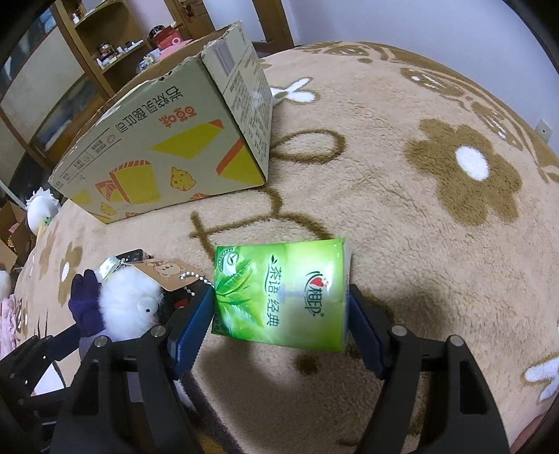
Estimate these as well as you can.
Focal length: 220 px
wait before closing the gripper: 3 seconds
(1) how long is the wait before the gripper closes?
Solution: The wait is 3 seconds.
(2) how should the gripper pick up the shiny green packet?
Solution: Close gently on its two sides so the soft wrapper doesn't get crushed.
(3) Let me know the depth of the point seen at x=419, y=227. (in inches) Leave out the unit.
Solution: 4.6
(4) What's the camera's distance to the green tissue pack seen at x=283, y=293 in inches? Leave out the unit.
Solution: 3.8
(5) Give me the depth of the spot at pixel x=281, y=159. (in inches) Leave out the unit.
Solution: 6.8
(6) Depth estimate for the point seen at x=159, y=272, please. (in inches) Leave out the unit.
Solution: 4.8
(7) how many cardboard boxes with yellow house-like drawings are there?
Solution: just one
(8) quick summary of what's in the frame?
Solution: A shiny green packet sits between dark gripper fingers on a beige floral blanket, with a cardboard box and a pile of small items nearby.
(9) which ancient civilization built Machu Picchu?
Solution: The Inca built Machu Picchu.
